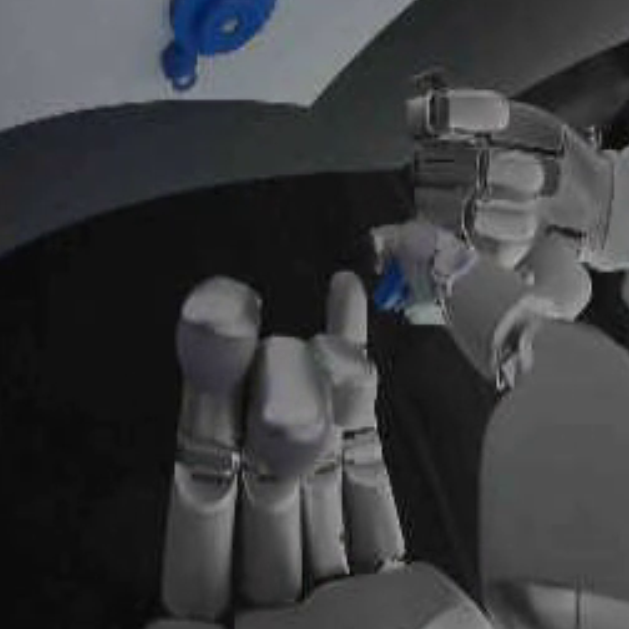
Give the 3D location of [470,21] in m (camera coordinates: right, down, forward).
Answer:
(0.139, -0.247, 0.275)

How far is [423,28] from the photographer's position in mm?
271

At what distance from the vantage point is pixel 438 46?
30.7cm

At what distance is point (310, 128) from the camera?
0.389 meters

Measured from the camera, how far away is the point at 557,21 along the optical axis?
0.292 metres

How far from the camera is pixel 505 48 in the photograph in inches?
13.48

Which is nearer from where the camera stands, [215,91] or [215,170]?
[215,91]

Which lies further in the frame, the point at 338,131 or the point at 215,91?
the point at 338,131

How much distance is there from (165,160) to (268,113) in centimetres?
10.2

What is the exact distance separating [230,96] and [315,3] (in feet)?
0.302

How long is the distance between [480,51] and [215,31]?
13.04 inches

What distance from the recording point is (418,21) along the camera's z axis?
0.259 metres

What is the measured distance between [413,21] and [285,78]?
11.9 centimetres

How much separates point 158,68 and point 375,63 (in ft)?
0.681

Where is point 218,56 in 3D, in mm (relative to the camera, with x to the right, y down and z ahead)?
(-73, -142, 213)

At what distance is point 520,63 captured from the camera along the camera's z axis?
393mm

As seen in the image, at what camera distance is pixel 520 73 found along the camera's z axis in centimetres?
42.4

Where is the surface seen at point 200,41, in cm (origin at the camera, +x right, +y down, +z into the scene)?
(-6.9, -12.1, 16.8)

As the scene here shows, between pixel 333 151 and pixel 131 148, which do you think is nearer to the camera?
pixel 131 148

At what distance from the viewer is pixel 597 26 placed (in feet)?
0.995

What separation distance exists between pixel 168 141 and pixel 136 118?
0.165 ft
